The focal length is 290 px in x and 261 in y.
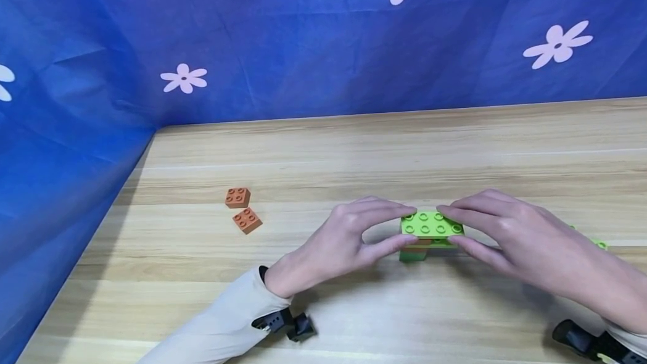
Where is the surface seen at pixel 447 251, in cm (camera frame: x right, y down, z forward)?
(16.9, 10.5, 39.1)

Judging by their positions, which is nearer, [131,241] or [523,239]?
[523,239]

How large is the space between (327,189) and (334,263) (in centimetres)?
21.0

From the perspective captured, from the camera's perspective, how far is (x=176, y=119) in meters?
0.614

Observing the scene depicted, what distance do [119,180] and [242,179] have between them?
0.226 meters

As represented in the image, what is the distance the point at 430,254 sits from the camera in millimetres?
392

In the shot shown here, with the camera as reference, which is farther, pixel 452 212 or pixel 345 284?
pixel 345 284

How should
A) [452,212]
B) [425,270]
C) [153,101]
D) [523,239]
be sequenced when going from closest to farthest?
[523,239], [452,212], [425,270], [153,101]

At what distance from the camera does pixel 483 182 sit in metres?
0.445

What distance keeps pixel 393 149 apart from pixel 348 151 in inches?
3.09

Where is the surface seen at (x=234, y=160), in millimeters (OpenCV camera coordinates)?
(-165, -45, 546)

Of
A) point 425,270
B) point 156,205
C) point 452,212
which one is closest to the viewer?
point 452,212

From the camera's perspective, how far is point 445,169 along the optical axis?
469 mm

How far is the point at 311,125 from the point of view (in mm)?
573

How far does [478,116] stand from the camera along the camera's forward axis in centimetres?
53.0

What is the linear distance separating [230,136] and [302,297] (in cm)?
36.4

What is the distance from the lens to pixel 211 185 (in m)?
0.520

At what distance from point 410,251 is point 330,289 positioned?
0.392 ft

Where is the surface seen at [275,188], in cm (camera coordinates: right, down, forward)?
(-8.1, 1.3, 49.8)

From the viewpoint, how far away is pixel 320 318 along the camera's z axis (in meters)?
0.365

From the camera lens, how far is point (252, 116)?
0.597m

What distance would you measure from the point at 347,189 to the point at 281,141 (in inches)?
6.83

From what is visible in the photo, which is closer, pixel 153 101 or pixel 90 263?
pixel 90 263
